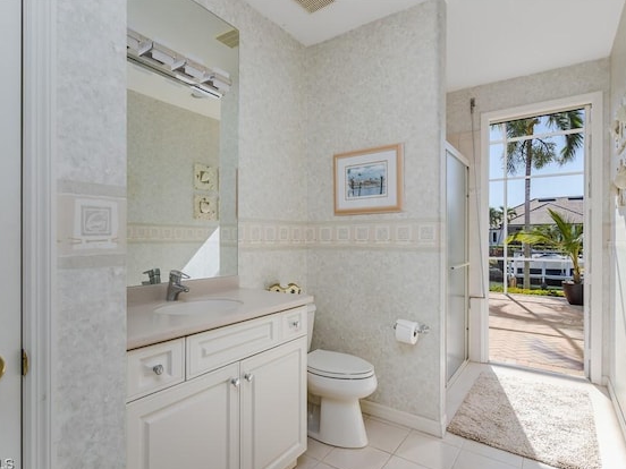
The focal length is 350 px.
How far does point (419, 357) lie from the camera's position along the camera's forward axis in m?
2.22

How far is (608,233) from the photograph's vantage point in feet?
9.54

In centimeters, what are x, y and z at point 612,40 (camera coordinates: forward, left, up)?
(271, -220, 143)

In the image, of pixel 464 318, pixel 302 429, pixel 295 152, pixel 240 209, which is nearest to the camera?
pixel 302 429

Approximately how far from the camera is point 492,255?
3.86 m

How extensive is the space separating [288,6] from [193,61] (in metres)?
0.77

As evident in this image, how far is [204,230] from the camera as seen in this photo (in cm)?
195

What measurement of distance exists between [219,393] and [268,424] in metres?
0.37

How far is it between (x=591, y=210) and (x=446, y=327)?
5.74 feet

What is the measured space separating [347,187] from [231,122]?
887mm

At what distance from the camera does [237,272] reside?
210 centimetres

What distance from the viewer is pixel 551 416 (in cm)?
239

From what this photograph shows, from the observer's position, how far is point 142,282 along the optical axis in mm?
1636

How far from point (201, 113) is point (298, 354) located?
4.54 ft

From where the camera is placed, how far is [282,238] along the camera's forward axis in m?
2.44

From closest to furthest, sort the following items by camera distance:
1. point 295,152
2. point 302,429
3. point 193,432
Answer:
point 193,432
point 302,429
point 295,152

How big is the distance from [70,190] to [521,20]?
9.52 ft

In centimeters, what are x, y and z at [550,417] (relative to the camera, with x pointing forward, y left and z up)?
(237, -155, -120)

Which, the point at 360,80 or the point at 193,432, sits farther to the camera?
the point at 360,80

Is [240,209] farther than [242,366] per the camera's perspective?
Yes

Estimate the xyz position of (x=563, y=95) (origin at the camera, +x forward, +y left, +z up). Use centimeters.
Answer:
(312, -213, 119)

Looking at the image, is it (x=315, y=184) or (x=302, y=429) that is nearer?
(x=302, y=429)

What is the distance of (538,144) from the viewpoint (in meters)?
3.86
